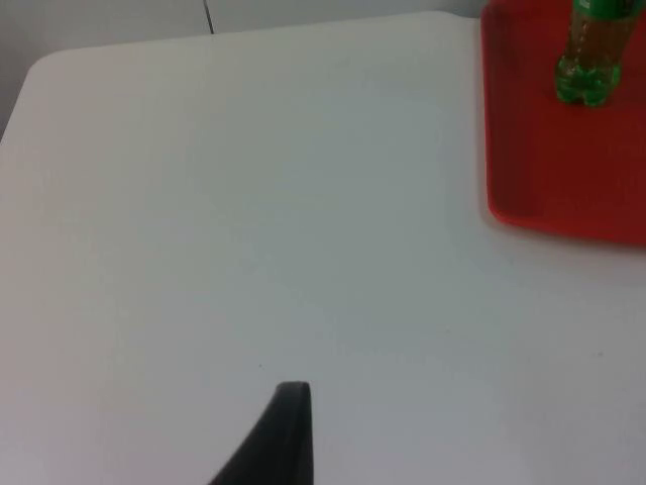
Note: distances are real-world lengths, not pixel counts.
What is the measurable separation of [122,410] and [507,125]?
423mm

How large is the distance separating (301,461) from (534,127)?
0.56 meters

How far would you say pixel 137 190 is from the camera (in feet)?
1.89

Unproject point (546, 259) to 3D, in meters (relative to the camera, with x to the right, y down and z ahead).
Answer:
(0.174, 0.004, 0.495)

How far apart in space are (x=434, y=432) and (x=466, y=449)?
0.02 meters

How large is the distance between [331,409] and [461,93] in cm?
36.8

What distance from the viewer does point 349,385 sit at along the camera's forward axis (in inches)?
17.14

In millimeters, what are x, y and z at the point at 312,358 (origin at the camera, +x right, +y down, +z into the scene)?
(-11, 76, 452)

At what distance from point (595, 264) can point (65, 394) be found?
410 mm

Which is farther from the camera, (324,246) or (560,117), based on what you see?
(560,117)

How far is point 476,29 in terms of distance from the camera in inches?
27.89

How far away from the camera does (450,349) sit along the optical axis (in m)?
0.45

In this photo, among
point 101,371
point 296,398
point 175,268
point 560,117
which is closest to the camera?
point 296,398

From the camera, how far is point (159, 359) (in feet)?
1.51

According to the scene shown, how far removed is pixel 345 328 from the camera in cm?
46.5

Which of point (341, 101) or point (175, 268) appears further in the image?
point (341, 101)

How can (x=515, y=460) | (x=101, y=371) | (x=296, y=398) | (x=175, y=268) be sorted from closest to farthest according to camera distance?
(x=296, y=398) < (x=515, y=460) < (x=101, y=371) < (x=175, y=268)

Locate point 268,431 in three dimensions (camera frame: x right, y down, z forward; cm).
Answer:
(-0.9, 2.7, 9.5)

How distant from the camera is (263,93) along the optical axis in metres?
0.66

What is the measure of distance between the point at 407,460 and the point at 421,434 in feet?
0.06

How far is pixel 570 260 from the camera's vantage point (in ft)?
1.62

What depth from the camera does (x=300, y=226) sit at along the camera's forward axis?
0.54 meters
